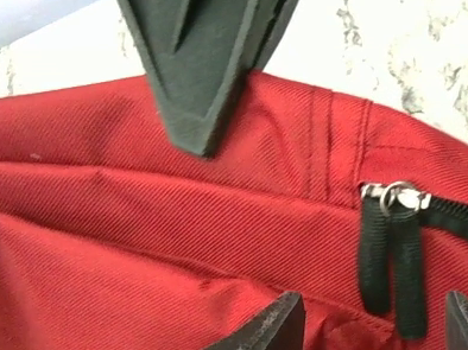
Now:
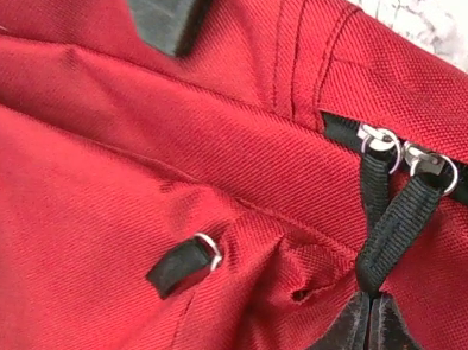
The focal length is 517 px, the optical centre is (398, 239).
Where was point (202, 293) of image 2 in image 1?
out of view
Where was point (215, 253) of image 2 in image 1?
hidden
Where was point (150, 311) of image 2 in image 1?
out of view
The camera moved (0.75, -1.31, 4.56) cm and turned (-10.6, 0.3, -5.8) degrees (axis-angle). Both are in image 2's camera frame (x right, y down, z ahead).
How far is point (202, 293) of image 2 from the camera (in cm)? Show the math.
Match in image 1: out of view, so can't triangulate
Estimated depth: about 16.5 cm
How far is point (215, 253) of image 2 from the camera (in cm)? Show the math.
Match in image 1: hidden, so can't triangulate
Estimated depth: about 16.9 cm
